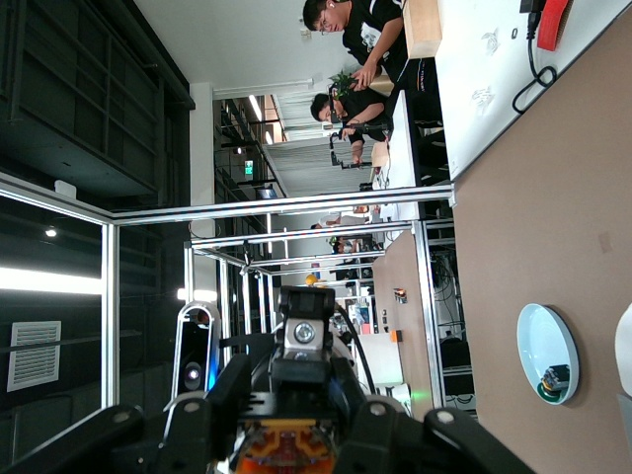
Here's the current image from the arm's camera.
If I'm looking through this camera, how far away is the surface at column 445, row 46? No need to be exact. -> 1.21 m.
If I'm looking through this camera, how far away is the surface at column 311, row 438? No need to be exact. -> 0.13 m.
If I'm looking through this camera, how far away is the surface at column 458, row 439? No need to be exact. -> 0.10 m.
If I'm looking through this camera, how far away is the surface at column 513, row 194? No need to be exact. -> 0.84 m.
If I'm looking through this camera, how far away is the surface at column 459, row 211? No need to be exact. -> 1.21 m.
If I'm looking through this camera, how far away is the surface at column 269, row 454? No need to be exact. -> 0.12 m.
